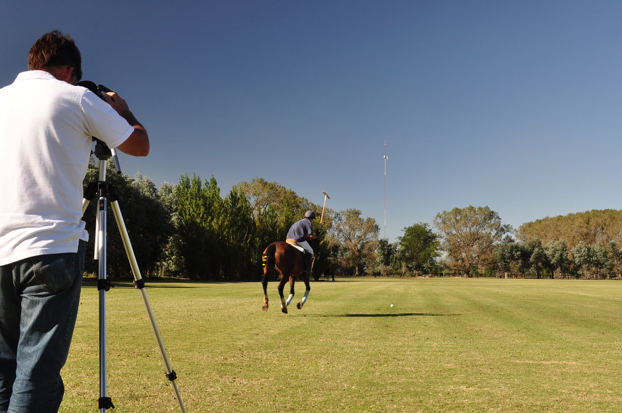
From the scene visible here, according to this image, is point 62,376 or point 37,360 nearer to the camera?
point 37,360

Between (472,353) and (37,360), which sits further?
(472,353)

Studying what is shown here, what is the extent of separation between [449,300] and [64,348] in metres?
21.6

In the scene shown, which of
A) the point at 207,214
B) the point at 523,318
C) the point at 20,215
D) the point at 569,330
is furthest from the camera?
the point at 207,214

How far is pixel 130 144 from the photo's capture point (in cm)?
283

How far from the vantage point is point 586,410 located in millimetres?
5051

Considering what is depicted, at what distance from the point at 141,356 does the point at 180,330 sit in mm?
3364

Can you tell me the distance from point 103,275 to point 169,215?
53.3m

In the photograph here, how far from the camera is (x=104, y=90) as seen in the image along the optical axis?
10.3ft

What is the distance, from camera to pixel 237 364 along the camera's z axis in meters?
7.22

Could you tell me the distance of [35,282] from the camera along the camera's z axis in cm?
247

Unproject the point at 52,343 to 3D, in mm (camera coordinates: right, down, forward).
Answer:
(-1291, 685, 2500)

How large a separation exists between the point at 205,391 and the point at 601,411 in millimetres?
4337

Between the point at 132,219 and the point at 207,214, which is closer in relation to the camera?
the point at 132,219

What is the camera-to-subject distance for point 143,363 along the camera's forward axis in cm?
712

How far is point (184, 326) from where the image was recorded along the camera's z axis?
1159cm

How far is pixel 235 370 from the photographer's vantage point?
22.3 ft

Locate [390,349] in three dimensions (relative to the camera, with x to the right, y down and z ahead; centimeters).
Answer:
(145, 259, 876)

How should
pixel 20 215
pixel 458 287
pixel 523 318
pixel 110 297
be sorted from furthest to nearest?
pixel 458 287, pixel 110 297, pixel 523 318, pixel 20 215

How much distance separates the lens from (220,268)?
200 ft

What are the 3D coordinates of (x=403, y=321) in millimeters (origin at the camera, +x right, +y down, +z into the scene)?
(2556, 3175, 13300)

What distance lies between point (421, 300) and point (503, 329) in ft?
35.7

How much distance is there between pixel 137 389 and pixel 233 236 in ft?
185
